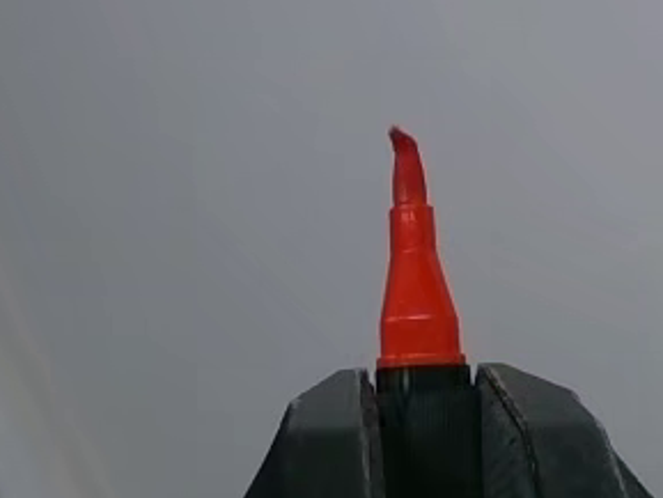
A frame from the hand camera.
The surface at [528, 395] is how far from the camera?
Options: 8.2 centimetres | 23.4 centimetres | 13.9 centimetres | 39.5 centimetres
8.2 centimetres
Estimate how far from the lens the surface at [480, 473] is.
Options: 13.8 centimetres | 8.5 centimetres
8.5 centimetres
Taking the surface at [558, 471] as the reference, how far behind it is the surface at [299, 49] in depth?
Options: 199.5 centimetres | 71.1 centimetres | 42.4 centimetres | 119.1 centimetres
71.1 centimetres
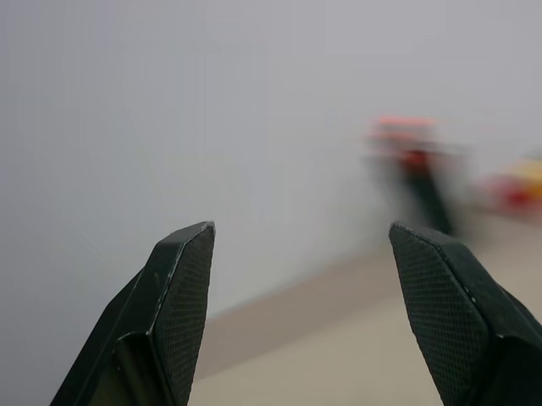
The surface at [103, 323] is how far from the camera?
Options: 1.7 centimetres | 2.6 centimetres | 4.0 centimetres | 6.1 centimetres
6.1 centimetres
Estimate how far from the lens the surface at [473, 259] is.
Options: 55.4 centimetres | 27.9 centimetres | 7.1 centimetres | 14.1 centimetres
7.1 centimetres
Taking the surface at [477, 307] as the reference, how far behind it is the surface at [400, 233] in depth?
Options: 3.5 centimetres | 5.3 centimetres
3.5 centimetres
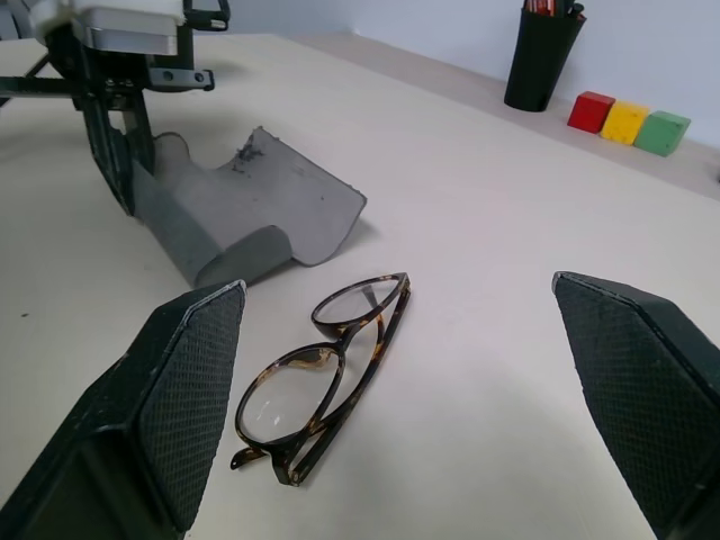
The surface at [628, 379] is how far from the camera?
Options: 4.3 centimetres | 7.4 centimetres | 1.4 centimetres | 2.5 centimetres
7.4 centimetres
Estimate how far from the lens the surface at [198, 351] is.
Options: 7.5 centimetres | 16.2 centimetres
7.5 centimetres
Taking the surface at [626, 470] as the reference, how far behind it is the surface at [387, 456] in depth?
Options: 9.7 centimetres | 16.3 centimetres | 5.8 centimetres | 27.4 centimetres
9.7 centimetres
